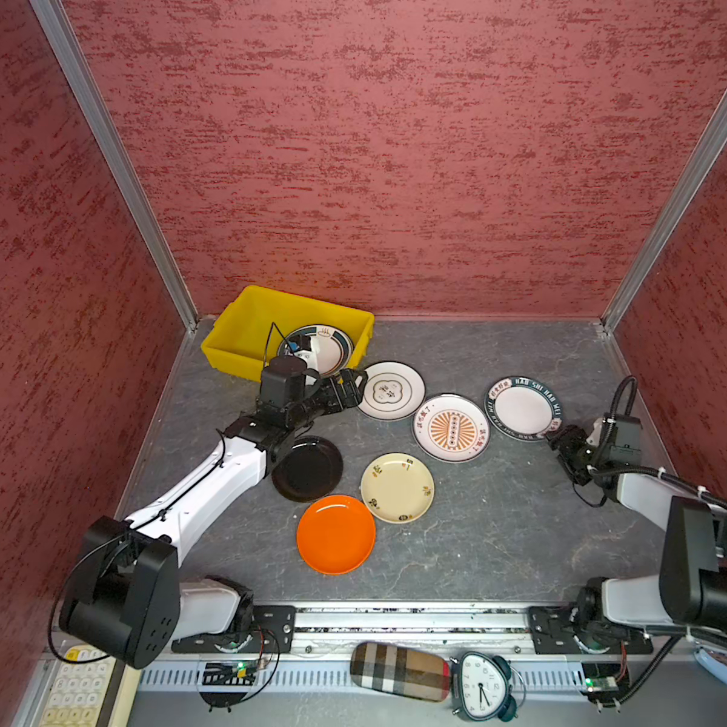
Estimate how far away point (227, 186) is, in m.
0.98
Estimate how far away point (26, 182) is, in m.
0.70
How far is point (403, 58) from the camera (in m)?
0.78
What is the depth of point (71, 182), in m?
0.80
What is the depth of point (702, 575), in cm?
44.4
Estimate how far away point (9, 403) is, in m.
0.66
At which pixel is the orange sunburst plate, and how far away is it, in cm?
(448, 427), 101.9 cm
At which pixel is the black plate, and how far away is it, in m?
(307, 462), 0.933 m
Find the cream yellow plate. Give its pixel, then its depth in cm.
(396, 487), 91.6 cm
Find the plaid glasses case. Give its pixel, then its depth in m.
(397, 670), 0.684 m
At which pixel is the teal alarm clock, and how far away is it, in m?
(482, 690), 0.664 m
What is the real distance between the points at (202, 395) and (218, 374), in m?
0.07
